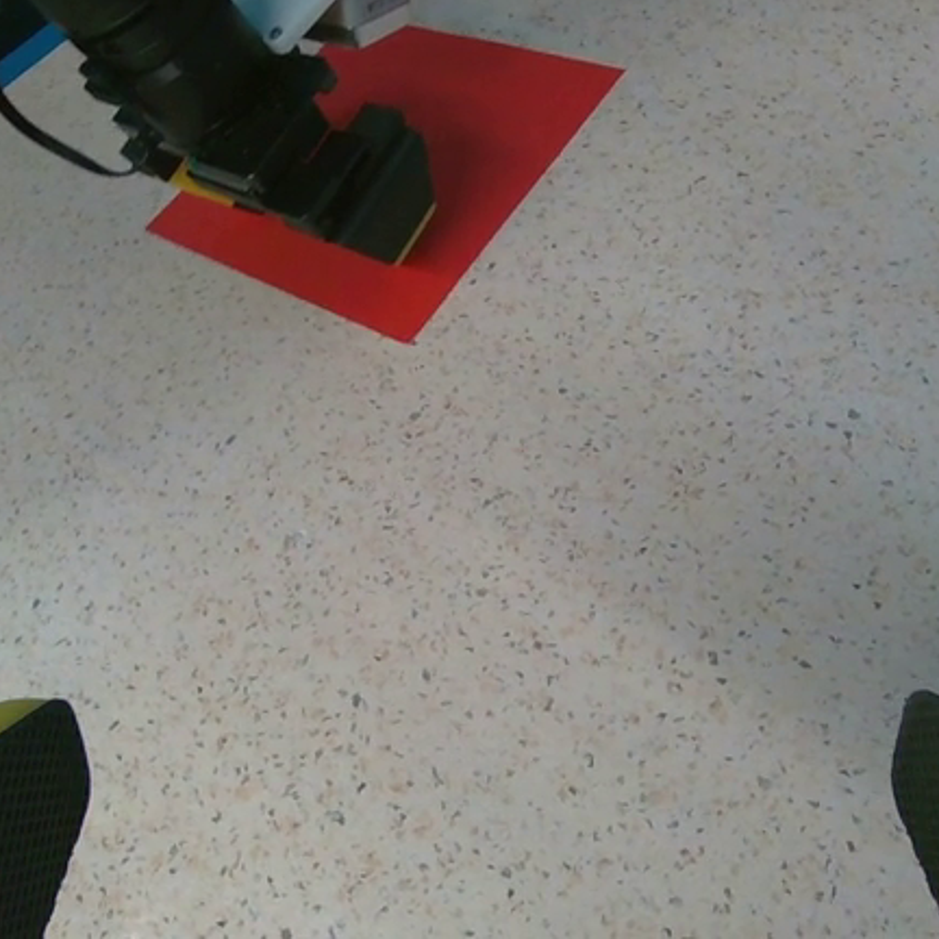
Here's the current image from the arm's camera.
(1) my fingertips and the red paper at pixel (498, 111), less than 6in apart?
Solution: No
